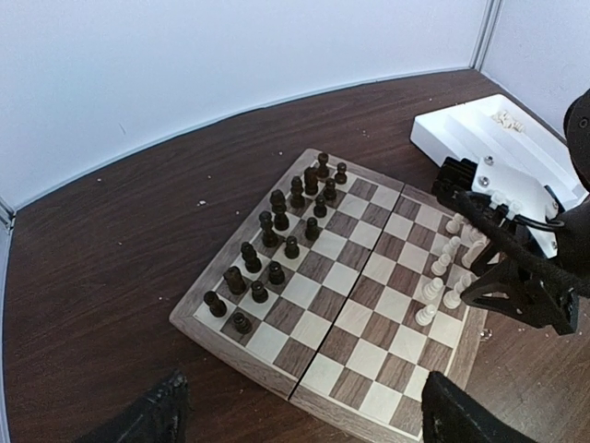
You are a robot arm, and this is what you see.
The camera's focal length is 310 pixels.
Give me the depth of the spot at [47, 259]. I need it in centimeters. 35.0
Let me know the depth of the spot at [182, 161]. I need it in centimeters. 45.3
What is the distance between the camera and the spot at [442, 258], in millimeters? 292
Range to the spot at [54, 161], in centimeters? 42.7
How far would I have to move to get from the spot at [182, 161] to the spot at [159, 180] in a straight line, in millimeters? 49
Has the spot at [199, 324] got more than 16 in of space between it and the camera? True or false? false
